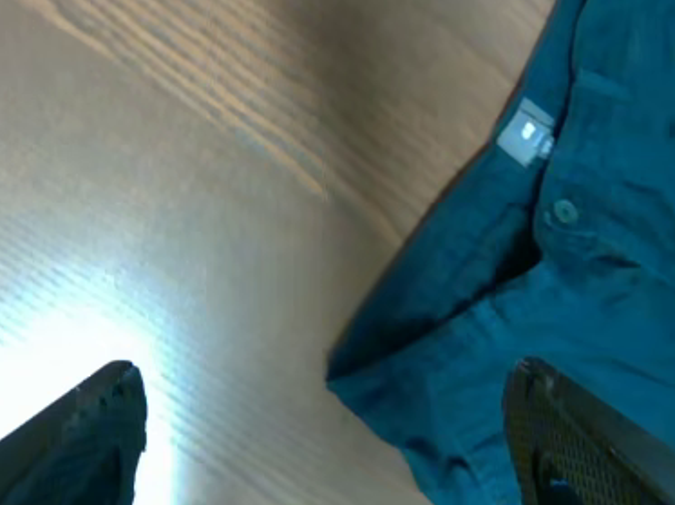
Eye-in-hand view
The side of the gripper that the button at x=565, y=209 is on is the right.
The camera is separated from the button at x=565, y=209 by 41 cm.
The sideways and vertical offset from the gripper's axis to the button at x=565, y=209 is 17 cm right and 13 cm down.
